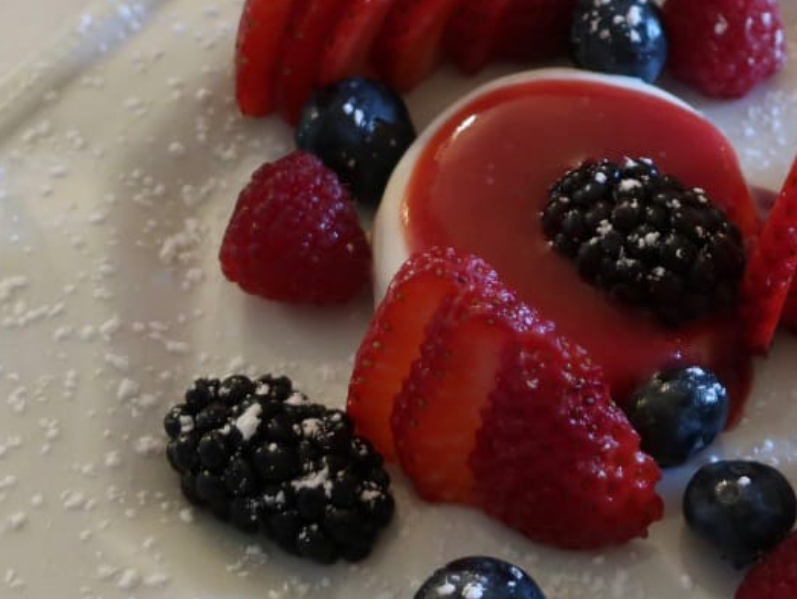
### What's the span of the blackberry located at (280, 466) along its longest direction?
1.3 inches

### Say the depth of the strawberry slice located at (784, 234).
11.6 inches

### What's the distance to the blackberry located at (280, 466) from the camera position?
11.2 inches

### How wide is the blackberry located at (280, 466) where the fingers would close on it?
0.8 inches

